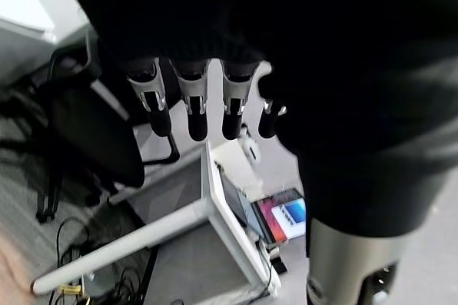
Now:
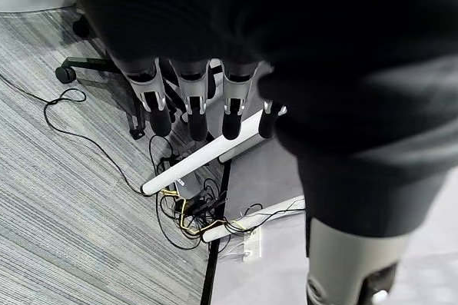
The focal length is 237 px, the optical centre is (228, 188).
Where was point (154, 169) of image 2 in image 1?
[57, 259]
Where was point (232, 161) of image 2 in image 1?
[160, 247]
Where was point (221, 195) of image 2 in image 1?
[142, 288]
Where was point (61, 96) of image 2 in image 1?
out of view
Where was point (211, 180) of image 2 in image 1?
[133, 269]
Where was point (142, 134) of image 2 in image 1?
[51, 218]
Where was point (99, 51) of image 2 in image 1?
[24, 130]
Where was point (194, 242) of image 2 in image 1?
out of view
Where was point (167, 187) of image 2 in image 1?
[69, 283]
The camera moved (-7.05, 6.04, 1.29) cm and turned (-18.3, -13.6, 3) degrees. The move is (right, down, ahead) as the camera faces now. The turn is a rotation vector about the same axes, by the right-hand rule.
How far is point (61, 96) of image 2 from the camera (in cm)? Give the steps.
Same point in image 1: out of view, so can't triangulate
Depth by eye ≈ 80.1 cm
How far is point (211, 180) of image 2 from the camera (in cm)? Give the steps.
Same point in image 1: (133, 269)
Lens distortion: small
Corrected for the turn = (133, 269) rotated by (18.3, 13.6, -3) degrees = (199, 191)
Disparity in x = 199 - 211 = -12 px
Pixels from centre = 199 - 228 = -29 px
Depth = (focal length · move right - pixels from centre · move ahead) / disparity = (237 · (-7.05) - (-29) · 1.29) / (-12) = (-1670.85 - (-37.41)) / (-12) = -1633.44 / (-12) = 136.1 cm
